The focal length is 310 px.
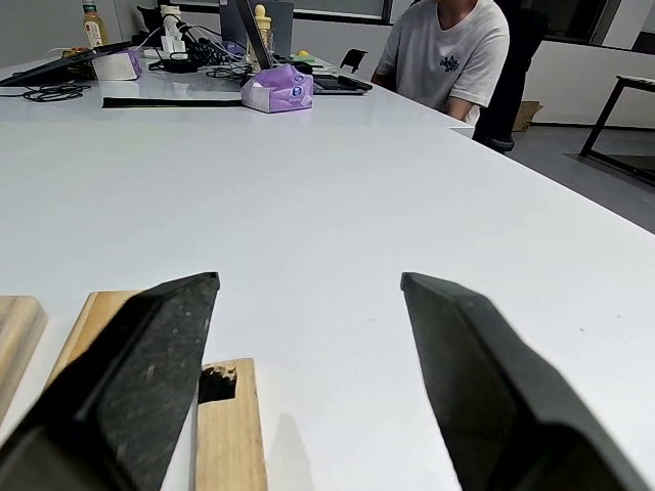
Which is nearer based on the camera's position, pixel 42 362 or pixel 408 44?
pixel 42 362

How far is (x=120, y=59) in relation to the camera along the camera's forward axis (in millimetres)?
704

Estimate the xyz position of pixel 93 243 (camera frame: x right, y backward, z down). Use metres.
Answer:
(-0.170, -0.231, -0.014)

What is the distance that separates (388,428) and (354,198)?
226mm

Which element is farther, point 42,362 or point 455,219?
point 455,219

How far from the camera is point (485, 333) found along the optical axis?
61 mm

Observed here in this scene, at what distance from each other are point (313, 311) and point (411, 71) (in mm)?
1070

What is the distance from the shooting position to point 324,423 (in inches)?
5.42

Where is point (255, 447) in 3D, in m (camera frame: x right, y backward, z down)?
(-0.026, -0.121, 0.071)

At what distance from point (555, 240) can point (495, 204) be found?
70mm

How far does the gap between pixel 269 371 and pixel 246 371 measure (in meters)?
0.013

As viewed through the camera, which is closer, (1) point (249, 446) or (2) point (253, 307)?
(1) point (249, 446)

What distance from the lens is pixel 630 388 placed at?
165 millimetres

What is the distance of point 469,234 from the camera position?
0.274 m

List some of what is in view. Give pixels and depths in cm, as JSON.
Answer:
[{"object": "crossbar", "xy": [227, 431], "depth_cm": 12.5}]

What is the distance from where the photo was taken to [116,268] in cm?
21.1

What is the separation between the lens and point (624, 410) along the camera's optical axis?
0.154 meters

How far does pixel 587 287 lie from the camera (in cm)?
23.0
